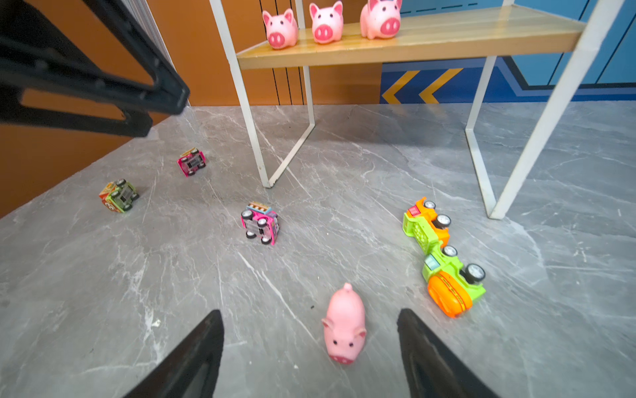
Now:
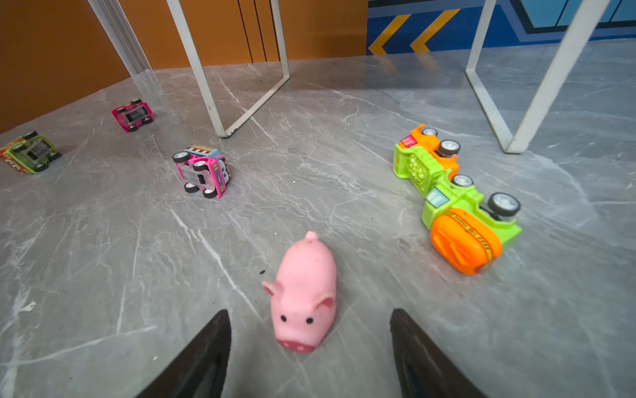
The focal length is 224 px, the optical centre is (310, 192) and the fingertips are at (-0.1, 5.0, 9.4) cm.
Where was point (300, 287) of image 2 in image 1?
[344, 323]
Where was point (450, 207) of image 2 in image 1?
[441, 270]
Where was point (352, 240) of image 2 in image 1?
[373, 286]
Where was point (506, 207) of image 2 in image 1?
[476, 275]
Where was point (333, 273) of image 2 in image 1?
[363, 313]
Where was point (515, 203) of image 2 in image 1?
[482, 272]
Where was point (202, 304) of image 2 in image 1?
[274, 328]
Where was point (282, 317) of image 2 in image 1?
[334, 341]
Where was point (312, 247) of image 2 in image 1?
[350, 295]
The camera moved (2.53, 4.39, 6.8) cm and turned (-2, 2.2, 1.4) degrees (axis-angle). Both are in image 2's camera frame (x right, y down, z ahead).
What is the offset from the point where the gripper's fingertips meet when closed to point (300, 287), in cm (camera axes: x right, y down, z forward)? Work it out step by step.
In image 1: (344, 323)
Lens distortion: small
Corrected for the turn = (344, 323) rotated by (2, -2.2, -1.4) degrees = (338, 311)
Disparity in x = 338 - 300 = 38 px
Pixels from centre = 338 - 310 = 28 px
Depth = (focal length × move right - pixels from centre × move ahead) / disparity = (224 × 2.53 - 28 × 6.8) / 38 = (566.72 - 190.4) / 38 = 376.32 / 38 = 9.9 cm
Right of the camera ≈ -0.5 cm
Down from the camera ≈ 3.9 cm
From the fingertips = (right, down, depth) - fingertips = (-0.5, 3.9, 9.9) - (-0.1, 5.0, 9.4) = (-0.4, -1.1, 0.5) cm
Between the fingers? maybe
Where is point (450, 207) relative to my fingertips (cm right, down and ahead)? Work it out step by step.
In image 1: (441, 270)
Lens distortion: small, but non-square pixels can throw off triangulation
Depth by eye ≈ 12.5 cm
Right of the camera = (x - centre x) × depth / focal length = (450 - 310) × 12.5 / 224 = 7.8 cm
Down from the camera = (y - centre y) × depth / focal length = (207 - 192) × 12.5 / 224 = 0.8 cm
From the fingertips = (right, down, depth) - fingertips = (7.8, 0.8, 12.5) - (-0.1, 5.0, 9.4) = (7.9, -4.2, 3.1) cm
Between the fingers? no
